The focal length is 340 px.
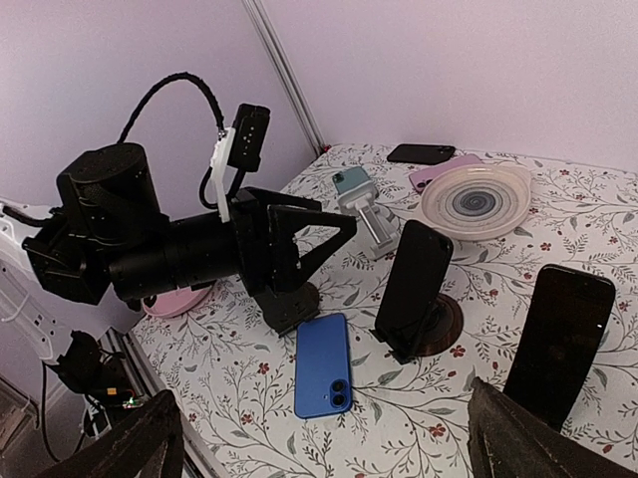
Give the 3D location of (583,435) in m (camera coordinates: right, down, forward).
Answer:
(0.249, 0.188, 0.214)

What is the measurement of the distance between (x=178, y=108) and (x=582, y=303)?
0.784 m

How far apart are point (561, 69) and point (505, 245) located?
31.3 centimetres

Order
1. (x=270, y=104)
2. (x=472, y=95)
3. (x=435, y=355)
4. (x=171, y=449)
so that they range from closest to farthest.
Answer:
(x=171, y=449), (x=435, y=355), (x=472, y=95), (x=270, y=104)

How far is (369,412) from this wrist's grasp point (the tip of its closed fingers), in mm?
285

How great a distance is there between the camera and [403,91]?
0.668 metres

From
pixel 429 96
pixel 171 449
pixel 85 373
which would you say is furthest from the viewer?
pixel 429 96

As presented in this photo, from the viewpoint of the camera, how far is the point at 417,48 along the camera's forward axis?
571 mm

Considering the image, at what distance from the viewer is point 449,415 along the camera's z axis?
29.8 centimetres

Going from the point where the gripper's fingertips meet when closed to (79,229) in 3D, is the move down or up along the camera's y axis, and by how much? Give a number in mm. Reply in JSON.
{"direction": "up", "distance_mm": 58}

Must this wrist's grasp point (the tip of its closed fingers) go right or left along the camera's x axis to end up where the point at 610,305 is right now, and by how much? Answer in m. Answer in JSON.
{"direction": "right", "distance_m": 0.222}

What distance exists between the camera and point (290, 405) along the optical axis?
1.239ft

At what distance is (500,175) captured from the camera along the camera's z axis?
524 mm

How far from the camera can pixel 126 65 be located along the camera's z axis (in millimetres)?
571

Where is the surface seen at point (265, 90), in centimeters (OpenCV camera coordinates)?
(-14.2, -38.2, 82.2)

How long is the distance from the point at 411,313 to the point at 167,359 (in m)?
0.415

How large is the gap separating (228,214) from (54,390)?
702 millimetres

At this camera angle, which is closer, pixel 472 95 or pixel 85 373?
pixel 85 373

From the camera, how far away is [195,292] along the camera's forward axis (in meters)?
0.627

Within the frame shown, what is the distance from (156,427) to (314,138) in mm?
939

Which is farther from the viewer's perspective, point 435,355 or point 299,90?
point 299,90

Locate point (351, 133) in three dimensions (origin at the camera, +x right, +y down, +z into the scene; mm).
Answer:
(82, -271, 866)

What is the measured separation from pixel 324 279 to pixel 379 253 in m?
0.095

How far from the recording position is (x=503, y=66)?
48.0cm

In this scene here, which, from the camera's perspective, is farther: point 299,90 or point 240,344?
point 299,90

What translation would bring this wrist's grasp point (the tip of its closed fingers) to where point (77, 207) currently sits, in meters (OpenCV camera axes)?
(-0.171, -0.073, 0.101)

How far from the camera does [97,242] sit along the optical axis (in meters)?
0.211
